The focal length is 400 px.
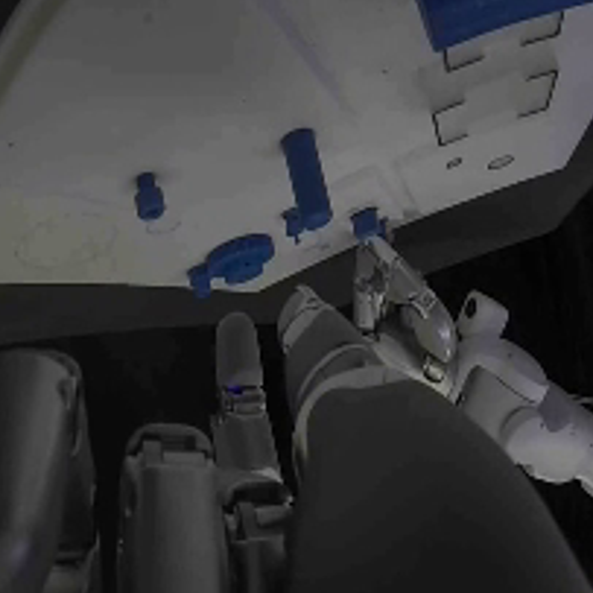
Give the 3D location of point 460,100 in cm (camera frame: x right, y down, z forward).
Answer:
(8.0, -8.3, 18.8)

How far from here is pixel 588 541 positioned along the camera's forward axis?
100.8cm

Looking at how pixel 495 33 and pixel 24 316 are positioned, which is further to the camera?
pixel 24 316

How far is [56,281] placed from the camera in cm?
26.9

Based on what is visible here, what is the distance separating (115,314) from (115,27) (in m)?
0.337

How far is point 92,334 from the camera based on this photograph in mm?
430

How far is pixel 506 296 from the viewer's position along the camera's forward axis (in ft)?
4.065

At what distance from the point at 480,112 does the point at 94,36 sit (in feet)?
0.601

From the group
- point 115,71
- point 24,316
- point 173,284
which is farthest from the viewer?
point 173,284

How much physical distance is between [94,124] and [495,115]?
197mm

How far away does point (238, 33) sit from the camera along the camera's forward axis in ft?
0.416

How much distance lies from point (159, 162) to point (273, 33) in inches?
2.82

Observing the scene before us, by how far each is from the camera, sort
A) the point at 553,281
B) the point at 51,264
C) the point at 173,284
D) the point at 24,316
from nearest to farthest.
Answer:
the point at 51,264 → the point at 24,316 → the point at 173,284 → the point at 553,281

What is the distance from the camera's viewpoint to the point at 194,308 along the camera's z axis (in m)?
0.502

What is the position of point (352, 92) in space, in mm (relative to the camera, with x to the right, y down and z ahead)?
(27, -85, 198)

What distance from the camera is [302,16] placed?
0.473 ft

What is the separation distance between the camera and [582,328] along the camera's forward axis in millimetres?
1162

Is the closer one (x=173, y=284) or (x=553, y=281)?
(x=173, y=284)

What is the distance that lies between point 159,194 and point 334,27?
9.5cm

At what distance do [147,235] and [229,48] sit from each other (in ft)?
0.530

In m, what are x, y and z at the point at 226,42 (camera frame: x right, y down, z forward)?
(-0.024, -0.071, 0.129)

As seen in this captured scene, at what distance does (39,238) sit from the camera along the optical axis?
208 mm

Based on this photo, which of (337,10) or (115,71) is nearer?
(115,71)
